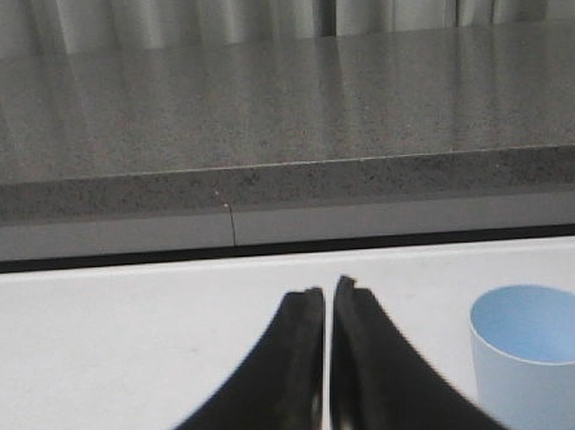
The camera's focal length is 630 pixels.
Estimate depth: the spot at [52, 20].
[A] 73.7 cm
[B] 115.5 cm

B

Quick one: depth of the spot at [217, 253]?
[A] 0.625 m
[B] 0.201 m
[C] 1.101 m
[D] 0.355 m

A

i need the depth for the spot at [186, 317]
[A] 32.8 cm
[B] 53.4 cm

B

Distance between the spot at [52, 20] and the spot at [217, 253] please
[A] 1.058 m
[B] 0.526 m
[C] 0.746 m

C

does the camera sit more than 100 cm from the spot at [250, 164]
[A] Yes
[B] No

B

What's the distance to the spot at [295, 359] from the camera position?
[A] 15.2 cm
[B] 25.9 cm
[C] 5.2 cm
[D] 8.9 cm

D

